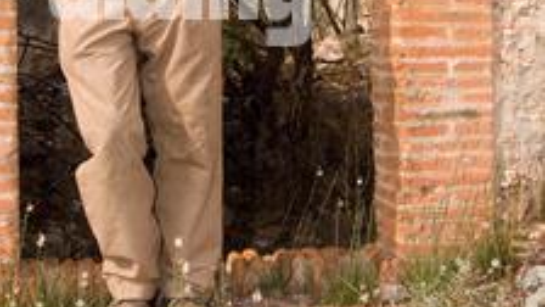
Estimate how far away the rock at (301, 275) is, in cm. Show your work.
Endpoints: (303, 255), (301, 296)
Physical span ≈ 14.2 cm
Apparent span = √((303 - 301)² + (296 - 255)²) = 41 px
Focal length ≈ 1310 px
Depth = focal length · physical span / apparent span = 1310 · 14.2 / 41 = 453.7 cm
